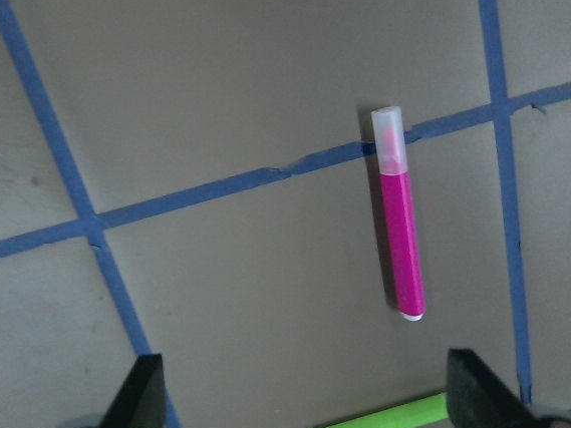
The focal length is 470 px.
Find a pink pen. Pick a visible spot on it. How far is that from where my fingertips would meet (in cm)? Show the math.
Where the fingertips would meet: pixel (302, 362), depth: about 16.0 cm
Pink pen: pixel (387, 119), depth: about 24.8 cm
Ahead = object depth - fingertip depth = 24.8 - 16.0 = 8.8 cm
Right of the fingertips: about 5.2 cm
Down from the fingertips: about -9.7 cm
Total distance = sqrt(ahead^2 + right^2 + down^2) = sqrt(8.8^2 + 5.2^2 + (-9.7)^2) = 14.1 cm
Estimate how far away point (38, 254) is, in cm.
26.4
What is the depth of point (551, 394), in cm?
33.2
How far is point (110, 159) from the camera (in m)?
0.252
